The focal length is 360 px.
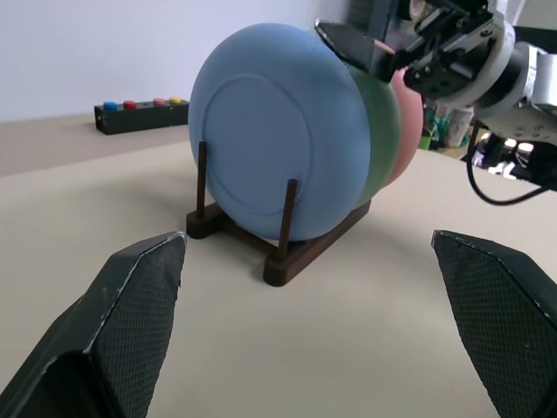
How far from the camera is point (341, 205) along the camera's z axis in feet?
0.962

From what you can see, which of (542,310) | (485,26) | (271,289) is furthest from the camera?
(271,289)

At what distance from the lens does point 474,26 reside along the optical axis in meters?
0.236

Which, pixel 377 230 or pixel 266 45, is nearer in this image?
pixel 266 45

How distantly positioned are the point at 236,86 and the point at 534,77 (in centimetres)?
23.5

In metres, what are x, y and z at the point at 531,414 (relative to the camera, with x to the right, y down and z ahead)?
(0.045, 0.037, 0.063)

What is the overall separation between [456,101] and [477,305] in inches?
9.95

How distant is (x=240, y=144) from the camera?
31.3 cm

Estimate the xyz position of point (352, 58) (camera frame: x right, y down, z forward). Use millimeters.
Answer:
(59, -121, 287)

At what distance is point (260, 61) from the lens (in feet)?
0.905

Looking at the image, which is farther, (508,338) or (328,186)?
(328,186)

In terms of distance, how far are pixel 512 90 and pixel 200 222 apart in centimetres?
29.6

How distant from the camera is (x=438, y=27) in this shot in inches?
10.20

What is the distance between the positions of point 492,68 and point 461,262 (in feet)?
0.778

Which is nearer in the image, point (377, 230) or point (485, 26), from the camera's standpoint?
point (485, 26)

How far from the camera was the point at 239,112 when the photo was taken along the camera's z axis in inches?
11.86

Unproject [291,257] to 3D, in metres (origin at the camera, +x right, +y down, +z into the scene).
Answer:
(0.012, 0.044, 0.326)

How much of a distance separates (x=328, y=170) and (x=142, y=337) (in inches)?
8.75

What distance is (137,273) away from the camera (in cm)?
7.1

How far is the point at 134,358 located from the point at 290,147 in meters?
0.234

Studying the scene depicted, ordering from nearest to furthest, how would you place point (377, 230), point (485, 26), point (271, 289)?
point (485, 26) → point (271, 289) → point (377, 230)

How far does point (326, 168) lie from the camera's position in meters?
0.276

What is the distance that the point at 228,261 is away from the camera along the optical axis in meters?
0.337
